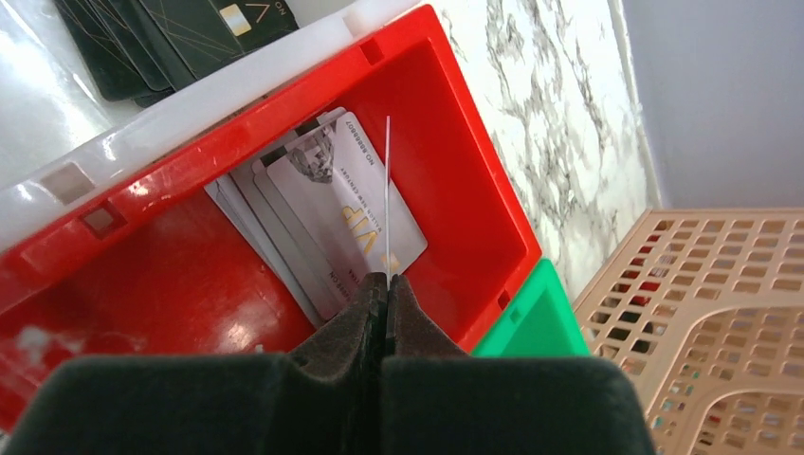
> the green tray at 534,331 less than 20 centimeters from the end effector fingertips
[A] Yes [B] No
[A] Yes
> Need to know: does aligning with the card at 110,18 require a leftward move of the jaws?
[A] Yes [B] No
[A] Yes
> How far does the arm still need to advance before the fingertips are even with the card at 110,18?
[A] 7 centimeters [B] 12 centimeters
[A] 7 centimeters
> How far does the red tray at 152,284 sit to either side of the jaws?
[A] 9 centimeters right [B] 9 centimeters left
[B] 9 centimeters left
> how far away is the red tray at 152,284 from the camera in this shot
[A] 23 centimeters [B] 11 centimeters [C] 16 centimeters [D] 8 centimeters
[C] 16 centimeters
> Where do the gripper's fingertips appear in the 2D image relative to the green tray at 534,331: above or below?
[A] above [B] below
[A] above
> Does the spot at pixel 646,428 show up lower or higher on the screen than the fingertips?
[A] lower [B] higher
[A] lower
